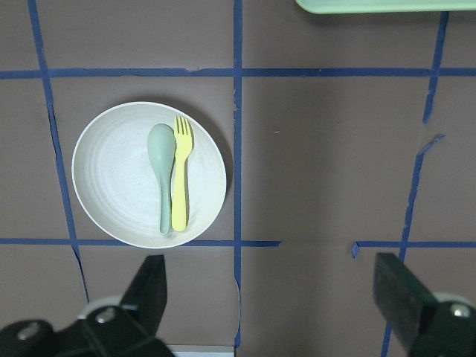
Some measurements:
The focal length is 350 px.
fingertips to the pale grey-green spoon at pixel (161, 171) under 8 inches?
no
would 6 inches of forward travel leave the gripper short of the yellow-green fork at pixel (179, 179)
yes
For alignment with the yellow-green fork at pixel (179, 179), is a left correction of the hand required?
yes
